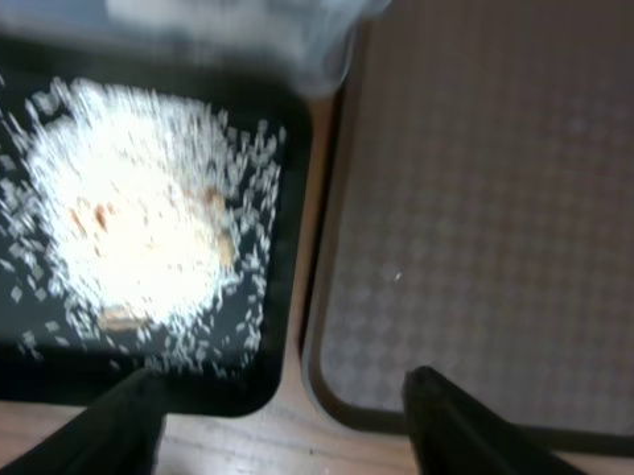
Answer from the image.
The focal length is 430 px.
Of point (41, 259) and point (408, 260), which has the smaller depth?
Point (41, 259) is closer.
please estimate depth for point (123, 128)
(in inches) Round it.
10 inches from the camera.
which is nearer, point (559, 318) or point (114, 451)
Point (114, 451), it seems.
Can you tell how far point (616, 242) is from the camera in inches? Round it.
I'd estimate 13 inches.
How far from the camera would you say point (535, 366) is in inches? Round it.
It's roughly 12 inches from the lens.
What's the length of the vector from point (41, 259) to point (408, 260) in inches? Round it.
Close to 9 inches.
